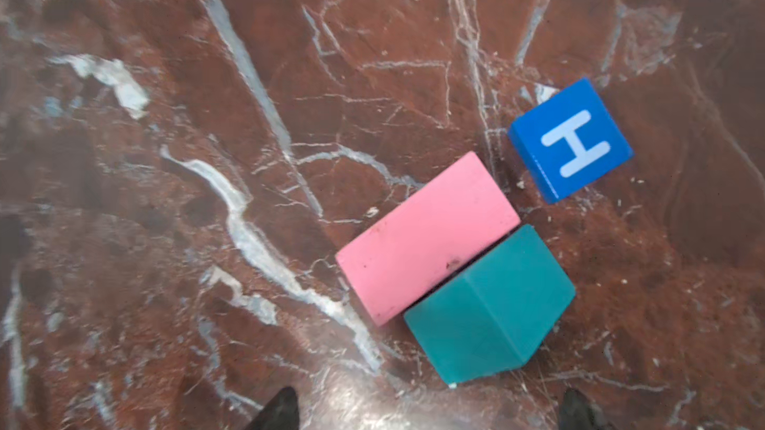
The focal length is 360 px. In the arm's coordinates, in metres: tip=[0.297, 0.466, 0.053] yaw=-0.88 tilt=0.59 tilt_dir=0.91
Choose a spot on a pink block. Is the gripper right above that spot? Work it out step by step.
Pink block: at (456, 215)
Spot straight below the gripper: (434, 360)
Gap right in the image ≈ 0.008 m
Gap up in the image ≈ 0.049 m
Image right, in the arm's axes = (cos(yaw), sin(yaw)) = (cos(-0.88), sin(-0.88)) = (0.637, -0.771)
Image up, in the arm's axes = (-sin(yaw), cos(yaw)) = (0.771, 0.637)
Move = gap right · image right + gap up · image up = 0.008 · (0.637, -0.771) + 0.049 · (0.771, 0.637) = (0.043, 0.025) m
Goal = tip + move = (0.297, 0.466) + (0.043, 0.025) = (0.340, 0.491) m
Length of the move = √(0.043² + 0.025²) = 0.050 m
Lined up (within 0.02 m)? 0.050 ≥ 0.02, so no
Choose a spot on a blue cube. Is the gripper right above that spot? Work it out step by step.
Blue cube: at (568, 139)
Spot straight below the gripper: (434, 360)
Gap right in the image ≈ 0.047 m
Gap up in the image ≈ 0.073 m
Image right, in the arm's axes = (cos(yaw), sin(yaw)) = (cos(-0.88), sin(-0.88)) = (0.637, -0.771)
Image up, in the arm's axes = (-sin(yaw), cos(yaw)) = (0.771, 0.637)
Move = gap right · image right + gap up · image up = 0.047 · (0.637, -0.771) + 0.073 · (0.771, 0.637) = (0.086, 0.010) m
Goal = tip + move = (0.297, 0.466) + (0.086, 0.010) = (0.383, 0.476) m
Length of the move = √(0.086² + 0.010²) = 0.087 m
Lined up (within 0.02 m)? 0.087 ≥ 0.02, so no
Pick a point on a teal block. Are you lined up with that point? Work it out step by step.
Teal block: at (480, 324)
Spot straight below the gripper: (434, 360)
Gap right in the image ≈ 0.016 m
Gap up in the image ≈ 0.016 m
Image right, in the arm's axes = (cos(yaw), sin(yaw)) = (cos(-0.88), sin(-0.88)) = (0.637, -0.771)
Image up, in the arm's axes = (-sin(yaw), cos(yaw)) = (0.771, 0.637)
Move = gap right · image right + gap up · image up = 0.016 · (0.637, -0.771) + 0.016 · (0.771, 0.637) = (0.023, -0.002) m
Goal = tip + move = (0.297, 0.466) + (0.023, -0.002) = (0.320, 0.464) m
Length of the move = √(0.023² + (-0.002)²) = 0.023 m
Lined up (within 0.02 m)? 0.023 ≥ 0.02, so no
